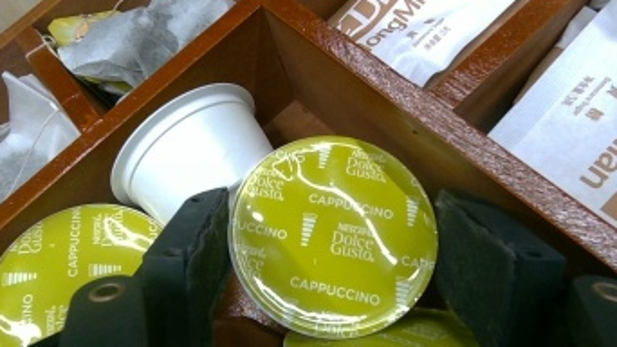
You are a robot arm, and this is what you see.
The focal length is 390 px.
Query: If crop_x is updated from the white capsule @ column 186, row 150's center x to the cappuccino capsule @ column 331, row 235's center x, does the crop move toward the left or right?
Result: Right.
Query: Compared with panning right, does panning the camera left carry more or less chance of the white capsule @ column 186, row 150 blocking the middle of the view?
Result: More.
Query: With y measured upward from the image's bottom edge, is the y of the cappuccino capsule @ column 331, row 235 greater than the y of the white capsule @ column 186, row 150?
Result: No.
